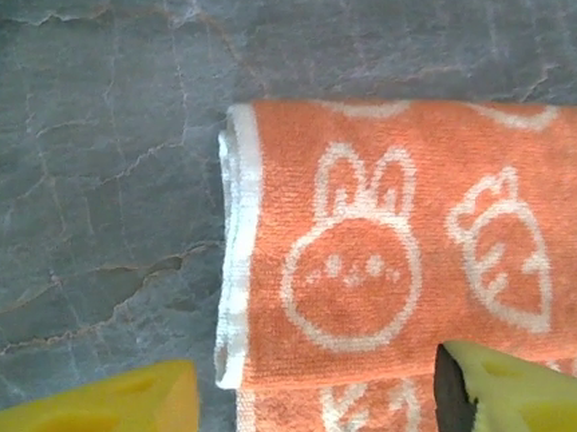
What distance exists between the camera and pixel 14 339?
0.159 metres

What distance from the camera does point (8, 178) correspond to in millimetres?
156

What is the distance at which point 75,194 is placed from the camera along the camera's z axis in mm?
161

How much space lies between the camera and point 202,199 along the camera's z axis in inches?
6.74

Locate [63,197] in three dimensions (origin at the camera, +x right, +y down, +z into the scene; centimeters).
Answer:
(-6.7, -0.6, 16.0)

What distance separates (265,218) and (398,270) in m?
0.049

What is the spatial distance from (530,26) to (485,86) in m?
0.033

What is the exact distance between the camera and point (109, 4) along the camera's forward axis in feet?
0.523

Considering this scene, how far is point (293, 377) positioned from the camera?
0.533 ft

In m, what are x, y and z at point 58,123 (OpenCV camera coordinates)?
(-0.069, -0.028, 0.158)

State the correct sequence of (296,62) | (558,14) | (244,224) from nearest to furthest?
(244,224) → (296,62) → (558,14)

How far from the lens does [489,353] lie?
3.56 inches

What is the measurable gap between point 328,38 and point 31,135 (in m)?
0.100

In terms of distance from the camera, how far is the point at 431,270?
0.572 feet

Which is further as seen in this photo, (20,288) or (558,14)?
(558,14)

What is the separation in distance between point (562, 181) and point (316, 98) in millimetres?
94

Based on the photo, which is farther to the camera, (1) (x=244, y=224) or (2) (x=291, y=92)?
(2) (x=291, y=92)

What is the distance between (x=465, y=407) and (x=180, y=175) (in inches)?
4.60

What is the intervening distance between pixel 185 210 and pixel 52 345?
0.182ft

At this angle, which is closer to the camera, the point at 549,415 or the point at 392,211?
the point at 549,415

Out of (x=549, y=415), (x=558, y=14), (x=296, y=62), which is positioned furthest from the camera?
(x=558, y=14)

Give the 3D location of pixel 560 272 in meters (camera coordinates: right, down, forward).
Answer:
(0.100, 0.021, 0.190)

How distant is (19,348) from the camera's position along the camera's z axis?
0.524ft
